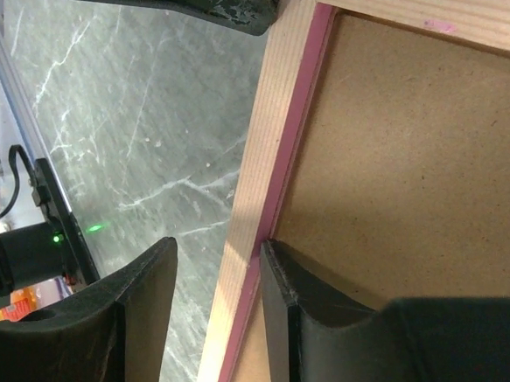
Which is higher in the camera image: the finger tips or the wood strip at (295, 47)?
the wood strip at (295, 47)

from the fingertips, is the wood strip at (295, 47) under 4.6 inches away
yes

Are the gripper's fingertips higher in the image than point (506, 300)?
yes

